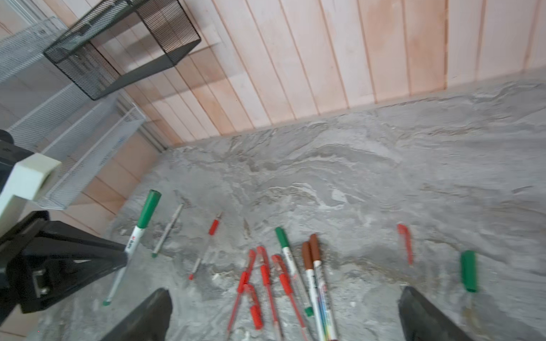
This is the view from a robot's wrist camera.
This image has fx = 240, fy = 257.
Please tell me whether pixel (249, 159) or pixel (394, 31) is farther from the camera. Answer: pixel (249, 159)
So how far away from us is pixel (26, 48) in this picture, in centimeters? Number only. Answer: 57.6
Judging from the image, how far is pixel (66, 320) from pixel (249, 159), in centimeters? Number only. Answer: 51.6
